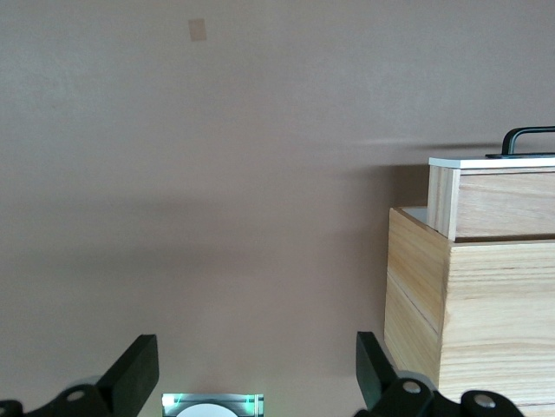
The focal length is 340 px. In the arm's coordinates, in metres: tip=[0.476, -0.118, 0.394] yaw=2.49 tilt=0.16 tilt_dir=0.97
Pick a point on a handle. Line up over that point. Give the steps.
Handle: pixel (509, 141)
Where the gripper would land: (271, 189)
Error right in the image ≈ 0.280 m
Error up in the image ≈ 0.078 m
Image right, in the arm's axes = (cos(yaw), sin(yaw)) = (cos(2.49), sin(2.49)) = (-0.795, 0.606)
Image up, in the arm's axes = (-sin(yaw), cos(yaw)) = (-0.606, -0.795)
Move = error right × image right + error up × image up = 0.280 × (-0.795, 0.606) + 0.078 × (-0.606, -0.795) = (-0.270, 0.108) m
New position = tip + move = (0.476, -0.118) + (-0.270, 0.108) = (0.206, -0.010) m
Distance to move = √((-0.270)² + 0.108²) = 0.291 m
Lined up before the move (within 0.02 m)? 0.291 ≥ 0.02, so no
